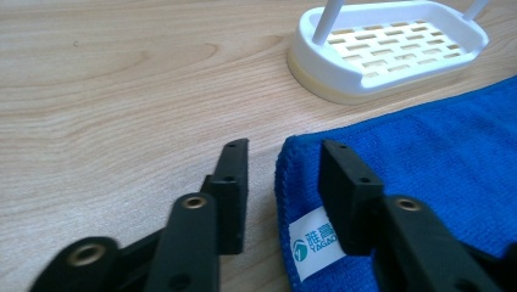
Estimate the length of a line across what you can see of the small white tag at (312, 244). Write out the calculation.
Real span ≈ 1.7 cm
Endpoints: (300, 218), (323, 268)
Apparent span = √((323 - 300)² + (268 - 218)²) = 55 px
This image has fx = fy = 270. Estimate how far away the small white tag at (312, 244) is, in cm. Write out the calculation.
Distance from the camera = focal length · real span / apparent span = 270 · 1.7 / 55 = 8.3 cm
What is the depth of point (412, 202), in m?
0.07
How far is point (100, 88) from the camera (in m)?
0.13
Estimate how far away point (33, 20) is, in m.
0.15
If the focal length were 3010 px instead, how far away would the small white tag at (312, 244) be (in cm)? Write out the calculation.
Distance from the camera = focal length · real span / apparent span = 3010 · 1.7 / 55 = 93.0 cm
